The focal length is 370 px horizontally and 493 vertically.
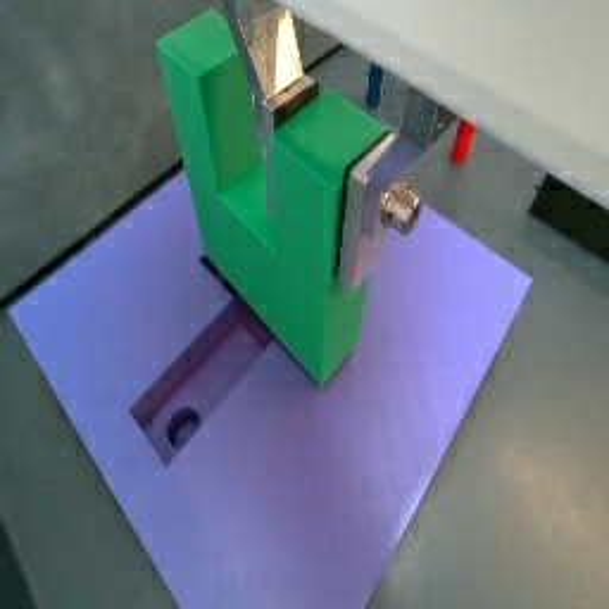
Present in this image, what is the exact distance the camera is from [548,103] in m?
0.058

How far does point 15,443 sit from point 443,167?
0.391m

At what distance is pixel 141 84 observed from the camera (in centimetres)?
34.3

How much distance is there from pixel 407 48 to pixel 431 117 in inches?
1.08

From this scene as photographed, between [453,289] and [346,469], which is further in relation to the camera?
[453,289]

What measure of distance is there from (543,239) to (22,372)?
42.4 centimetres

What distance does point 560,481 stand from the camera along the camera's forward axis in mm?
227

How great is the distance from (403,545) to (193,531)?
11.9cm

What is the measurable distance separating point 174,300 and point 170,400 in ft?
0.148

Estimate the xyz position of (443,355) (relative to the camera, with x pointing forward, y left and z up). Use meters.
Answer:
(0.207, -0.082, -0.020)

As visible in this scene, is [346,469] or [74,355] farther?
[74,355]

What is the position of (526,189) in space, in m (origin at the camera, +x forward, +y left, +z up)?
(0.349, -0.217, 0.084)

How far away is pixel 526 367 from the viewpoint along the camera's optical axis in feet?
0.865

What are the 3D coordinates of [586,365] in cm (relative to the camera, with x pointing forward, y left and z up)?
(26.3, -20.6, -3.1)

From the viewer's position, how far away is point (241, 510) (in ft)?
0.564

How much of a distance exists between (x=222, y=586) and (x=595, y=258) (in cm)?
34.2

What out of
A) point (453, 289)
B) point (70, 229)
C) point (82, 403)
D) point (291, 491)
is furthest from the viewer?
point (70, 229)

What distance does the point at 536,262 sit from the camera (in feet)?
1.008

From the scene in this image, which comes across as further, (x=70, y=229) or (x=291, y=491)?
(x=70, y=229)

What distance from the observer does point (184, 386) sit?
22.4 centimetres

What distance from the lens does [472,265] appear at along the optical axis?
9.32 inches

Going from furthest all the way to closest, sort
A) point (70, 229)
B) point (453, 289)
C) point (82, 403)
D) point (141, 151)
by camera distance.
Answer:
point (141, 151) → point (70, 229) → point (453, 289) → point (82, 403)

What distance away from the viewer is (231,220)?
0.182m
